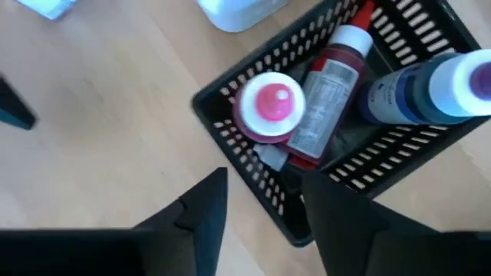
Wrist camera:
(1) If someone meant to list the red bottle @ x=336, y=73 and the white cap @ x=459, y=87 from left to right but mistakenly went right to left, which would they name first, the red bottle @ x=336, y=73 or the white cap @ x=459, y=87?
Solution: the white cap
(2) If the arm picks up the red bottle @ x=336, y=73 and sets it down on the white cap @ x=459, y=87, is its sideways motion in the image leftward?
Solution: no
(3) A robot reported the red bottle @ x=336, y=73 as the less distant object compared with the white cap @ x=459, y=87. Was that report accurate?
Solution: no
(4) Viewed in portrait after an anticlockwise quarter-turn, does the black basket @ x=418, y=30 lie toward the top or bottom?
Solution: top
